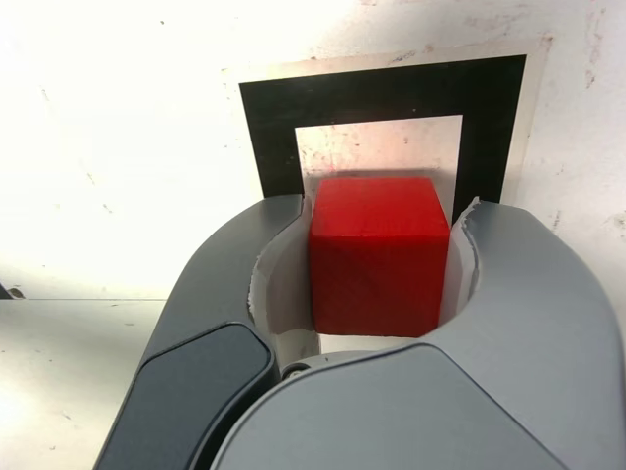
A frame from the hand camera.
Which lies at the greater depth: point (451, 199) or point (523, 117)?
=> Point (451, 199)
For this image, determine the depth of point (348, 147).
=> Roughly 15.0 cm
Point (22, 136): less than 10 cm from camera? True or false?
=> False
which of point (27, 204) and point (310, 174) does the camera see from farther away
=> Point (27, 204)
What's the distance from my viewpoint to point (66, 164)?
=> Roughly 16.8 cm
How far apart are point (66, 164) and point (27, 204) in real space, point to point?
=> Roughly 3.8 cm
